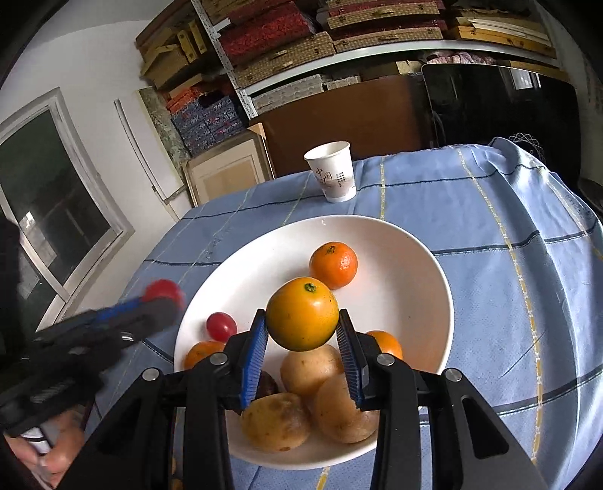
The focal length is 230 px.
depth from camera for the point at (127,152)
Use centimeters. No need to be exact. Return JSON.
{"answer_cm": 101}

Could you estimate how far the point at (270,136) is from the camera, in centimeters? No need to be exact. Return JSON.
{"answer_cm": 113}

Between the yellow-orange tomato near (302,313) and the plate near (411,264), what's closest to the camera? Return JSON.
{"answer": "yellow-orange tomato"}

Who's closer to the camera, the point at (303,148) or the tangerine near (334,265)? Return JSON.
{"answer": "tangerine near (334,265)"}

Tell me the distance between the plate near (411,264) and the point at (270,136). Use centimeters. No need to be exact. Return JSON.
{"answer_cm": 118}

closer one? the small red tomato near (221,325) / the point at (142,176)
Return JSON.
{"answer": "small red tomato near (221,325)"}

